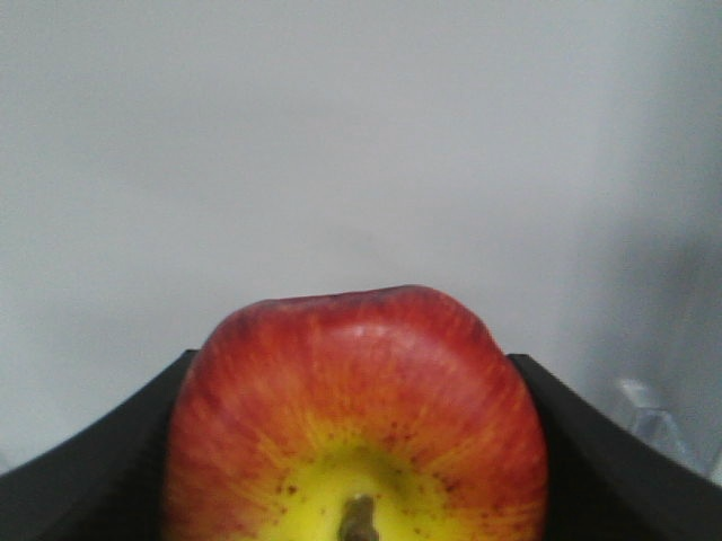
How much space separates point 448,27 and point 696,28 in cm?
7.0

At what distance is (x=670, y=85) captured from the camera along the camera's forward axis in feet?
0.541

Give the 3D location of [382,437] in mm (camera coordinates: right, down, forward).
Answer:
(3, 28, 84)

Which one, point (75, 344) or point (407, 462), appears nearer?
point (407, 462)

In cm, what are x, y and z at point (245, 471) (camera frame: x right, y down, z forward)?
(-1.5, 3.0, 7.6)

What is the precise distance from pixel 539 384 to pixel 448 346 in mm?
26

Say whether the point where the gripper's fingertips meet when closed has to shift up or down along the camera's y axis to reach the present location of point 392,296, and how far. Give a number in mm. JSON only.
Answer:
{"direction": "up", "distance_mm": 22}

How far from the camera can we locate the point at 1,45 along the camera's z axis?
17.5 centimetres

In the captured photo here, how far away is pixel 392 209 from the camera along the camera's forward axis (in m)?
0.188

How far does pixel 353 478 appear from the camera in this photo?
86 millimetres

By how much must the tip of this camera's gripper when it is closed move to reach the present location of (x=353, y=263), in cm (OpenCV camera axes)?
(-0.2, -2.6, 7.7)

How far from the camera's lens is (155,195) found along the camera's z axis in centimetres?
19.0

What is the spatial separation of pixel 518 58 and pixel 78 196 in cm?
15.0

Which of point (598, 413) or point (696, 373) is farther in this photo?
point (696, 373)

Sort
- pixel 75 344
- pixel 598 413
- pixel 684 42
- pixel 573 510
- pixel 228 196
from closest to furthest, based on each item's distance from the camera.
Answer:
pixel 573 510
pixel 598 413
pixel 684 42
pixel 228 196
pixel 75 344

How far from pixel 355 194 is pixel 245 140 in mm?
40

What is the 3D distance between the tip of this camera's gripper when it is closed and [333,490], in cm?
3.6

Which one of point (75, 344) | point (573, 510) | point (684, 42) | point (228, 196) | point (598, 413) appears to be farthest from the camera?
point (75, 344)

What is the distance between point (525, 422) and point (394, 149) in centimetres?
11.2

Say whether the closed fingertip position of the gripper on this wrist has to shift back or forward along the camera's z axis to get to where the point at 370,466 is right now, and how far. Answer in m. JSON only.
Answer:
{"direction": "back", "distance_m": 0.035}

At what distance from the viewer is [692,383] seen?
0.192 m

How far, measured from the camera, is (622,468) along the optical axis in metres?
0.078

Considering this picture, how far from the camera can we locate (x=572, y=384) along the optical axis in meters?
0.212

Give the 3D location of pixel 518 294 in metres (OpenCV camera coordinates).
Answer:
(0.056, 0.015, 0.198)

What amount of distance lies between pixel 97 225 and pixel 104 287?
2.4 cm

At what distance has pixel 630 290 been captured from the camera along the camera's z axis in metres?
0.194
